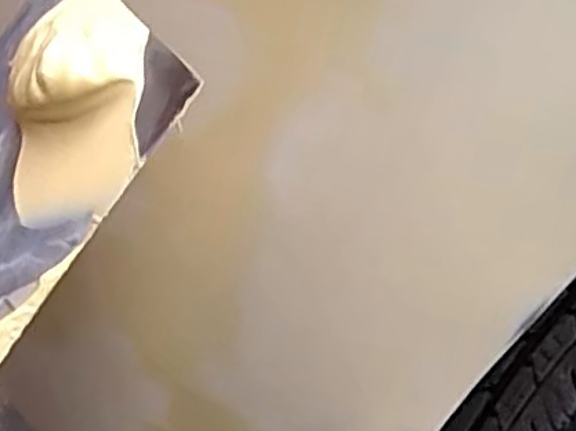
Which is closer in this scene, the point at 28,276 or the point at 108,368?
the point at 28,276

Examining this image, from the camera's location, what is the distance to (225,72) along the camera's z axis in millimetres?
271

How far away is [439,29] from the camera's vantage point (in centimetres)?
25.9

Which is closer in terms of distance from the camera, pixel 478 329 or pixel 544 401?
pixel 478 329

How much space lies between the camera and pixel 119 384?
0.34 meters

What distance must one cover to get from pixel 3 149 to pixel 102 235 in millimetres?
91

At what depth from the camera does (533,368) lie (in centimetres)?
35.6

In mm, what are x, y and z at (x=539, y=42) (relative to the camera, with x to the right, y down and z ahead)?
(74, -51, 251)

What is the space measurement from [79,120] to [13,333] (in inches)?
2.15

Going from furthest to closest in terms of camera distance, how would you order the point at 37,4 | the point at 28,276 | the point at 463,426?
the point at 463,426 → the point at 37,4 → the point at 28,276

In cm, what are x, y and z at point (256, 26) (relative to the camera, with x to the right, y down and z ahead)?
(-1.0, -6.0, 26.4)

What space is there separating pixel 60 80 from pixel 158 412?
0.18 m

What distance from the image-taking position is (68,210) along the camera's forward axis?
0.653 ft

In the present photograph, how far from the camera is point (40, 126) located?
0.682 feet

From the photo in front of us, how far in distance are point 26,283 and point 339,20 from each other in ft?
0.42

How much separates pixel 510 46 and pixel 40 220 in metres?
0.15

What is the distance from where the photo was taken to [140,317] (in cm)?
31.6

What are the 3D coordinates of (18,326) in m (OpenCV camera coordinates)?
(-0.064, 0.026, 0.192)

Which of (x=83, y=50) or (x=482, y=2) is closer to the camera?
(x=83, y=50)

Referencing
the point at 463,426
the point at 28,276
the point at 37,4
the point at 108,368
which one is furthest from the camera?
the point at 463,426

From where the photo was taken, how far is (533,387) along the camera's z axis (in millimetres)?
351

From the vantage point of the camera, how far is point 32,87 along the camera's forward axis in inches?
7.87
